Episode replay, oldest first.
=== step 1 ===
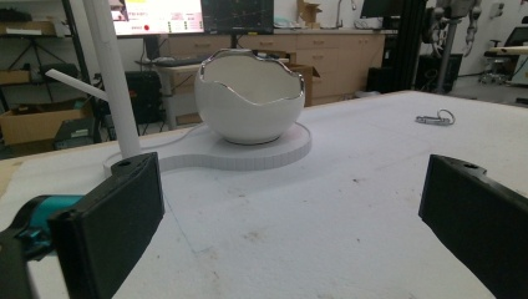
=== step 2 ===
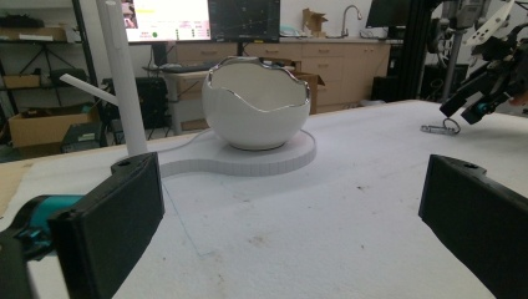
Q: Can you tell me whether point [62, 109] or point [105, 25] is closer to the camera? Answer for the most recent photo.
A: Point [105, 25].
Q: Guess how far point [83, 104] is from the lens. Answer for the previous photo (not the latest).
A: Around 83.7 in.
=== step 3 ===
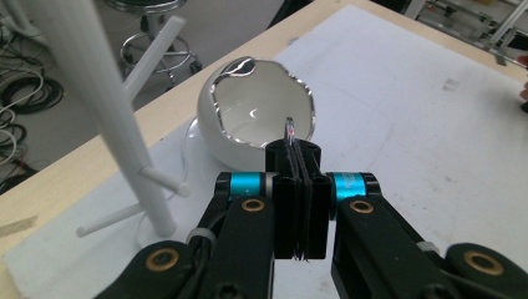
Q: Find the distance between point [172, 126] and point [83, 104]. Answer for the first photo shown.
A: Around 36.1 in.
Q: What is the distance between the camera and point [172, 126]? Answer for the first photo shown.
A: Around 70.1 in.
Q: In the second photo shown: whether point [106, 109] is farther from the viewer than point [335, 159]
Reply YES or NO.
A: YES.
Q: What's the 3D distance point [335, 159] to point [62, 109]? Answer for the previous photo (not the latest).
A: Around 98.2 in.
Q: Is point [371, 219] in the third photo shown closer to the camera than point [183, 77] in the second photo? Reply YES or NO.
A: YES.
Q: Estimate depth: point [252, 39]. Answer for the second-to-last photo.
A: Around 75.1 in.
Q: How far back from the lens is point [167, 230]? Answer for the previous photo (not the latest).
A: Around 8.4 in.
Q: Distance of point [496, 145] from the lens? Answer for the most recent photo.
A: Around 17.6 in.
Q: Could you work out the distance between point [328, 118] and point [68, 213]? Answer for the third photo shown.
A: Around 14.1 in.
